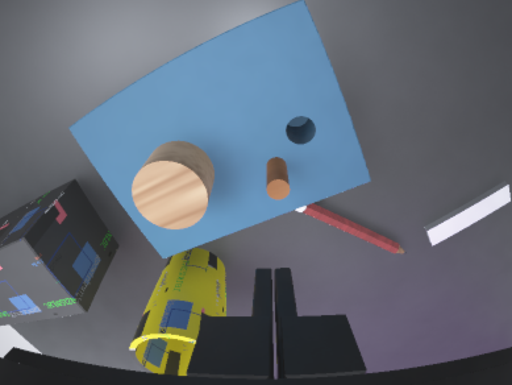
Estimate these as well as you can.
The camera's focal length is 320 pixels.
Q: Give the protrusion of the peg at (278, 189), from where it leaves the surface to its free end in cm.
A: 2.0
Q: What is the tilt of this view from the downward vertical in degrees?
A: 30
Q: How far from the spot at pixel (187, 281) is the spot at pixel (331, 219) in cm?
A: 8.5
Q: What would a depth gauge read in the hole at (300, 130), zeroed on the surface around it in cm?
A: 2.3
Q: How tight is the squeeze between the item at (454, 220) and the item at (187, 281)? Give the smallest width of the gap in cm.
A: 12.9
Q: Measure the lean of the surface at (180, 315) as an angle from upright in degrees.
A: 4
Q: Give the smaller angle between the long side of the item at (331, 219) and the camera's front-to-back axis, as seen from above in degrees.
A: 66
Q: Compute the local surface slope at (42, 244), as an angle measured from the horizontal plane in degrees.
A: 90
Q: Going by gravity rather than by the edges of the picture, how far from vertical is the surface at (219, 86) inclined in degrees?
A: 90
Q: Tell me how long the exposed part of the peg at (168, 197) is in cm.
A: 2.1
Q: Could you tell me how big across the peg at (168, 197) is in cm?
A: 3.1
